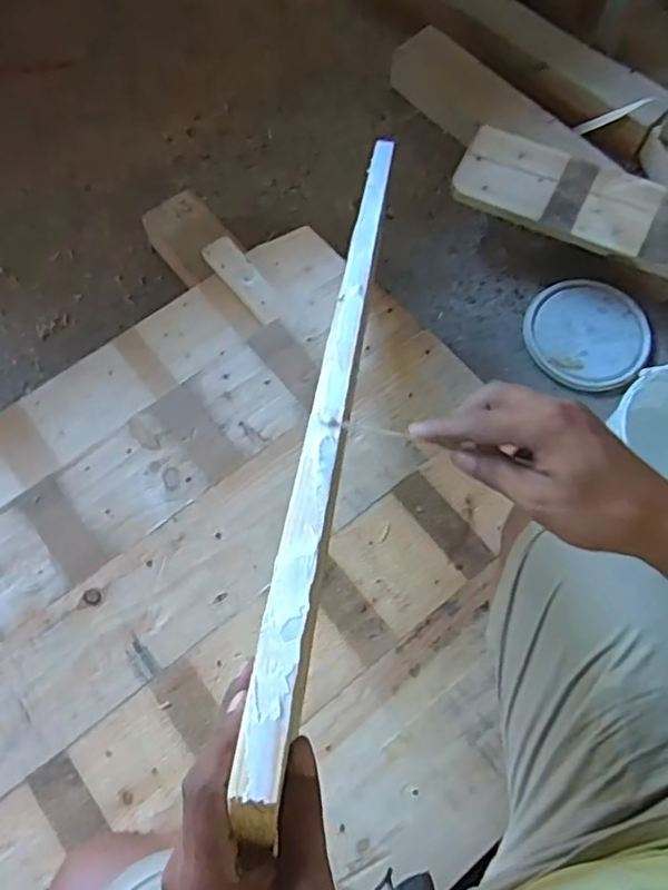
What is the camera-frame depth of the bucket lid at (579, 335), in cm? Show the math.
Edges: (522, 334), (651, 334)
Actual span across the line of sight ≈ 19.0 cm
Span in pixels = 651 - 522 = 129 px
Focal length ≈ 680 px
Depth = focal length × actual span / span in pixels = 680 × 19.0 / 129 = 100.2 cm
